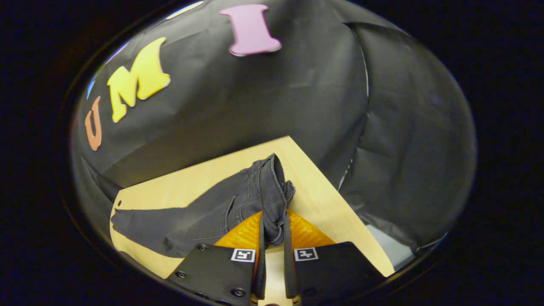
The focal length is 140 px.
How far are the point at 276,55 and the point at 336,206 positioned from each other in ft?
1.744

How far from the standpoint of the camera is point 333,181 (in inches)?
31.89

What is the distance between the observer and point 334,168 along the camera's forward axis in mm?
732

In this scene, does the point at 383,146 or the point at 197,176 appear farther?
the point at 383,146

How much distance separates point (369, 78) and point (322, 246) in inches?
28.65

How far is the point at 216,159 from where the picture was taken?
51.1cm

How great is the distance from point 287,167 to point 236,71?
382mm

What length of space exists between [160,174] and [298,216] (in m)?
0.663

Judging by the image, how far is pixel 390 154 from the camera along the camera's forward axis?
498 mm

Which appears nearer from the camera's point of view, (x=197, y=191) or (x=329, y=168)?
(x=197, y=191)

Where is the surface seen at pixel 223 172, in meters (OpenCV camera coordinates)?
(-0.159, 0.062, 0.432)

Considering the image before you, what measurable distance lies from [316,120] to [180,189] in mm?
606

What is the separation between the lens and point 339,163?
71.7 cm

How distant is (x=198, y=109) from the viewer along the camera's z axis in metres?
0.393

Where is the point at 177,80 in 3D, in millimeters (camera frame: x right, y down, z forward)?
(-316, -284, 309)

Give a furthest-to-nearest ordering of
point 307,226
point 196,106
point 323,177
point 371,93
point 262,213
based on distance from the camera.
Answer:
point 371,93 → point 196,106 → point 323,177 → point 262,213 → point 307,226

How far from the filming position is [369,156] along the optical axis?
61.1 cm

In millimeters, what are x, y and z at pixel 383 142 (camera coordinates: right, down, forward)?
(552, -76, 511)

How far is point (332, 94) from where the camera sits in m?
0.469

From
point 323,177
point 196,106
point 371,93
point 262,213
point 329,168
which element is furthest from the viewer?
point 329,168

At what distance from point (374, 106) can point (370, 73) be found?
0.189m

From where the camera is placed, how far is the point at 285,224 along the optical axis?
105 millimetres

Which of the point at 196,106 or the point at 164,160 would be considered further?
the point at 164,160
